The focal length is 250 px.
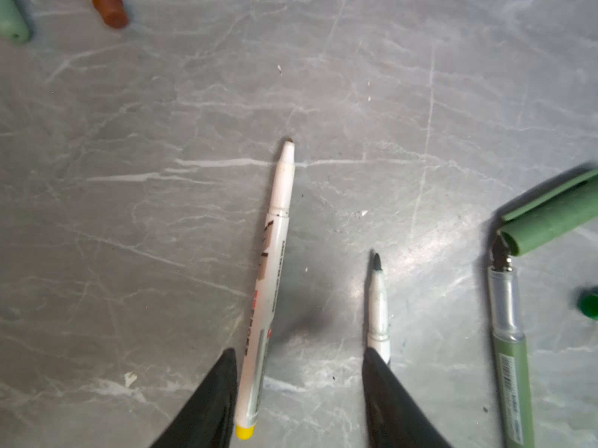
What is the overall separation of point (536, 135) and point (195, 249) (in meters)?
0.16

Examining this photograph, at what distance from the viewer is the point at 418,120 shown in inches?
4.32

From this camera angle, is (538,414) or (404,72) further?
(538,414)

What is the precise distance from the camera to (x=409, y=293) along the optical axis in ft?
0.39

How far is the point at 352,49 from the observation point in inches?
4.17

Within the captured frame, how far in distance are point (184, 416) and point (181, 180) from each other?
0.277 feet

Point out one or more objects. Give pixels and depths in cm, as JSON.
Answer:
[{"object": "dark green cap", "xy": [572, 210], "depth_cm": 10.5}, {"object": "dark green pen", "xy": [509, 348], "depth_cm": 11.3}]

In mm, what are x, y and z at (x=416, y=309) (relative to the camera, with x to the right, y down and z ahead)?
(56, 38, 121)

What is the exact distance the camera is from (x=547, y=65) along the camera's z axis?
107 millimetres

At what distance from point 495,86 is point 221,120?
12.0cm

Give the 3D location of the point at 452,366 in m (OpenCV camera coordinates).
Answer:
(0.076, 0.066, 0.125)

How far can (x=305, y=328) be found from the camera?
122 millimetres

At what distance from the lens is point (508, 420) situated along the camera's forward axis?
0.12 meters

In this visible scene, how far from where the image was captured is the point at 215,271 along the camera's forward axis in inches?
4.67

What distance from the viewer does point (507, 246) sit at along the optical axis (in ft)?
0.36

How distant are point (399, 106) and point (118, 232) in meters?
0.14
